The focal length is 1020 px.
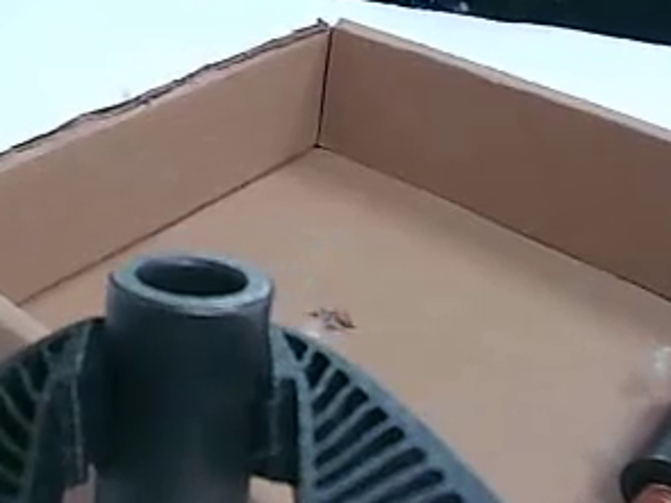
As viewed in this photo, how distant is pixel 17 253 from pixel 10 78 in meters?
0.150

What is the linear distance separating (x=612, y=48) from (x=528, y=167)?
143mm

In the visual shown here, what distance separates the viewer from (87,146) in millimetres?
246

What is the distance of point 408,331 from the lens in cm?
25.1

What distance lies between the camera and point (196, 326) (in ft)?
0.364

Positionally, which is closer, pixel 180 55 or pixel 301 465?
pixel 301 465

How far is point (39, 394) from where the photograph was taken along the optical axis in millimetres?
104

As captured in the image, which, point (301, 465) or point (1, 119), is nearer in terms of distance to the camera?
point (301, 465)

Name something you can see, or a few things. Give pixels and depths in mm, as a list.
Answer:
- sleeve (185,451): 116 mm

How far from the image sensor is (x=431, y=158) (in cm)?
30.0

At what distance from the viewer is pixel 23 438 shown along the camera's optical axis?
0.097m

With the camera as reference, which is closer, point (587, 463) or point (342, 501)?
point (342, 501)

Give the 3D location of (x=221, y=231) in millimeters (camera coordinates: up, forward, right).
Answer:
(6, 279, -31)

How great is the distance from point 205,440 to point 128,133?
0.502 feet

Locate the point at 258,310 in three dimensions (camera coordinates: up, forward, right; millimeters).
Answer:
(-7, 115, -9)

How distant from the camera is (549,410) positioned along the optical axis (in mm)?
232

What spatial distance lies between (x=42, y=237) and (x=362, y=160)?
0.109 m

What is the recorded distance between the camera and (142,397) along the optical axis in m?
0.114
